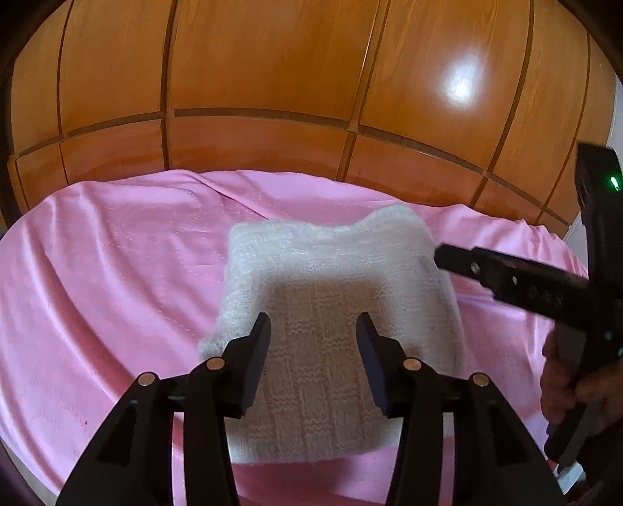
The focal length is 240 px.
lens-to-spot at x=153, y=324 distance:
21.2 cm
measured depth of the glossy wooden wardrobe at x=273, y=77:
35.7 cm
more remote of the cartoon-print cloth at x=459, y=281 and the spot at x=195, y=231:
can't see any cartoon-print cloth
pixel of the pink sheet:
x=117, y=272
